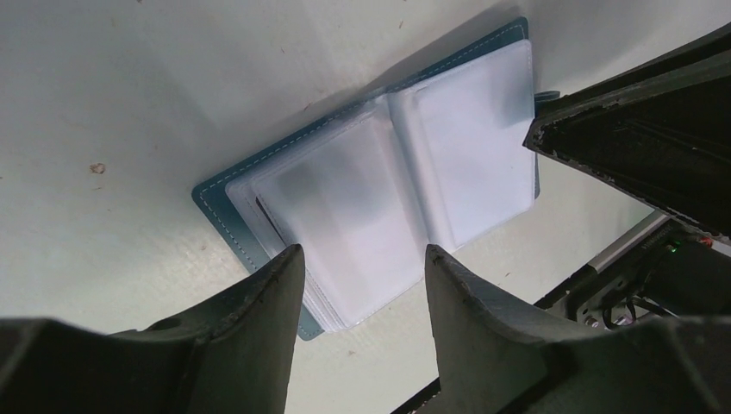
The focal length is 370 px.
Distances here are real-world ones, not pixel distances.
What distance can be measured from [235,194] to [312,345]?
0.351 feet

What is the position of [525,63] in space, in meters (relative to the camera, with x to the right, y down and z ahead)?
(0.071, -0.065, 0.166)

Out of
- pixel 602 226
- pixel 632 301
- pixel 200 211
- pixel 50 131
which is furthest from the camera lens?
pixel 632 301

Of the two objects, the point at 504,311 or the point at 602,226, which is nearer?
the point at 504,311

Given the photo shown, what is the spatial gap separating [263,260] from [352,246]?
0.129ft

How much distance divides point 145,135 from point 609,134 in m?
0.170

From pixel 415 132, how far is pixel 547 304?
0.220 metres

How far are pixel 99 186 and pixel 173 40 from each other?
56 millimetres

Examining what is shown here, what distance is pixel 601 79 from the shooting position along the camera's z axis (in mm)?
206

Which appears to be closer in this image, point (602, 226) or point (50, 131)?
point (50, 131)

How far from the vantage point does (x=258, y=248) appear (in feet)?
0.520

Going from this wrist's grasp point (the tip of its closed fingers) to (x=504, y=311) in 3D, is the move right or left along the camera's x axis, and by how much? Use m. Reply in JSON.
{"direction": "right", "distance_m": 0.031}

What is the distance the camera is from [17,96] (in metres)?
0.106

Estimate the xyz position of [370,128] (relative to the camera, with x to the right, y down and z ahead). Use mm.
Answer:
(1, -32, 147)

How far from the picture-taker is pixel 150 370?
48 mm

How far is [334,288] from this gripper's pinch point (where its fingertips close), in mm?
32

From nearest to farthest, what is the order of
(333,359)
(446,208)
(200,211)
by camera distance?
(200,211)
(446,208)
(333,359)

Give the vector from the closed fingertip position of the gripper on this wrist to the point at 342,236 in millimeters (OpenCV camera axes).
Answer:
(-9, -5, 12)

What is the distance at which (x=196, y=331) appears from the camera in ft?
0.218

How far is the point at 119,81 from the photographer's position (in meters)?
0.114

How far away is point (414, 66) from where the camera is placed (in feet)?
0.507

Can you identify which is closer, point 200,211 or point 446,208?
point 200,211

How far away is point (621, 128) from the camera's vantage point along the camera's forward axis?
0.456 feet

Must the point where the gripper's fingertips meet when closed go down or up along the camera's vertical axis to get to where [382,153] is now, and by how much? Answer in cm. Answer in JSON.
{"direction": "up", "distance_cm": 4.1}

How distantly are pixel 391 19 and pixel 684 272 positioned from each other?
32.2 cm

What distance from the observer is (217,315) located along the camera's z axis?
0.258 feet

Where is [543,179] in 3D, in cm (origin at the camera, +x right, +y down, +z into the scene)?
(10.7, -1.8, 22.5)
